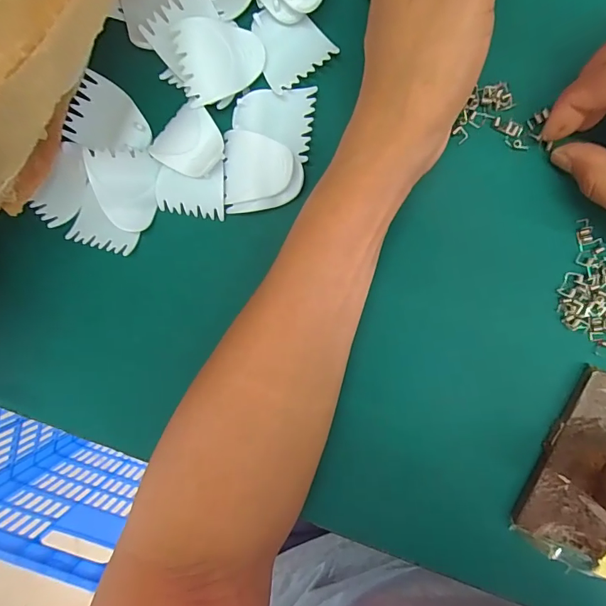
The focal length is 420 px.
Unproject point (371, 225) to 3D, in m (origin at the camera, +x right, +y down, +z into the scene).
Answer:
(0.032, -0.036, 0.197)

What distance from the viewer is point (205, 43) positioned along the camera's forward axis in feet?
0.732

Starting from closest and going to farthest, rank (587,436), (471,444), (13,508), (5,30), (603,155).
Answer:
(5,30)
(603,155)
(587,436)
(471,444)
(13,508)

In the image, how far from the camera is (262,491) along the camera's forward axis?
197 mm

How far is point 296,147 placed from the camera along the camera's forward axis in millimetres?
235

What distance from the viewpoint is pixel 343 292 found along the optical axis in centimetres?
20.3

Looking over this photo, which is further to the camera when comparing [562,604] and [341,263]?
[562,604]

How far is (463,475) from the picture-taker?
25.1 centimetres

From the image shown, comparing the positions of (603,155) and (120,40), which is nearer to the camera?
(603,155)

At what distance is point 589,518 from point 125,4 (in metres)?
0.385

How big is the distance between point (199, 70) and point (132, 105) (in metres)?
0.048

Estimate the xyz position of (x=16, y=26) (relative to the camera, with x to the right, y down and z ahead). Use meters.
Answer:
(-0.108, -0.105, 0.163)

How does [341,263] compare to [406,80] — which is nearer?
[406,80]

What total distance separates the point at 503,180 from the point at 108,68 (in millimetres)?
232

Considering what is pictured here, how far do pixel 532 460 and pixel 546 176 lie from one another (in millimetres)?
159

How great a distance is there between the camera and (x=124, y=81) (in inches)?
9.70

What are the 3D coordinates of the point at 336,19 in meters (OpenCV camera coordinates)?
(0.018, -0.155, 0.234)

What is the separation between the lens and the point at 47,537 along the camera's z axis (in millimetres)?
700

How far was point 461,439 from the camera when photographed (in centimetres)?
25.2

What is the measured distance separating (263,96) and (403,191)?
10.0 cm

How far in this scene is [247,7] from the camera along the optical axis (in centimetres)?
23.2

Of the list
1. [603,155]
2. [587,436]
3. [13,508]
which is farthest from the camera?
[13,508]

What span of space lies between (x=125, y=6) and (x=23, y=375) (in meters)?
0.233
